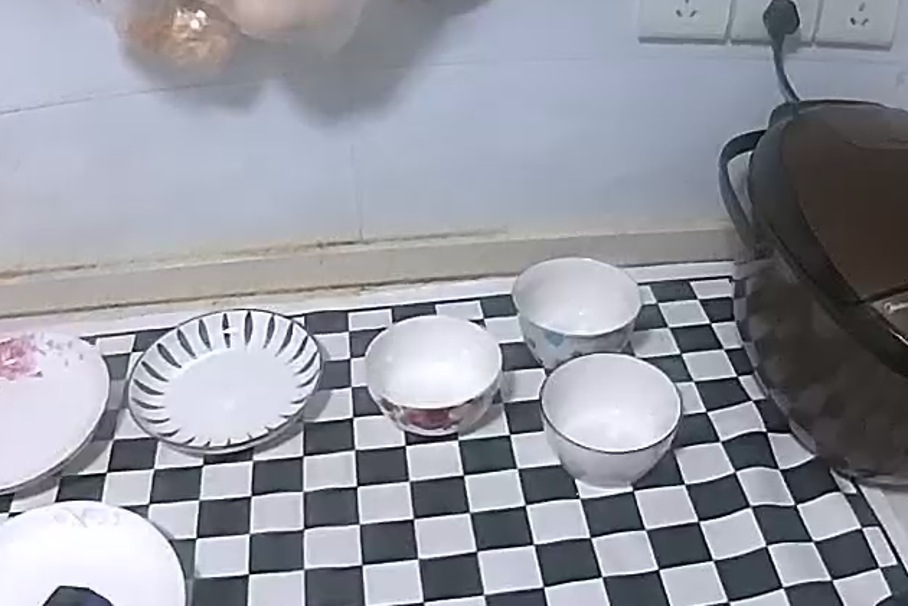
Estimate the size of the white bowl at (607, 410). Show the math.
Real span ≈ 10.3 cm
Opposite edges: (542, 420), (679, 420)
Span in the image = 679 - 542 = 137 px
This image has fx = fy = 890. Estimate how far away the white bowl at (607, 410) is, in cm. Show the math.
Distance from the camera = focal length · real span / span in the image = 890 · 10.3 / 137 = 66.9 cm
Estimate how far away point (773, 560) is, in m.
0.610
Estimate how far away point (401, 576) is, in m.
0.602
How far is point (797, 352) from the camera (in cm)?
62.2
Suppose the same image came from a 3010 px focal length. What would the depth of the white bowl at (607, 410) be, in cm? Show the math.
Distance from the camera = focal length · real span / span in the image = 3010 · 10.3 / 137 = 226.3 cm
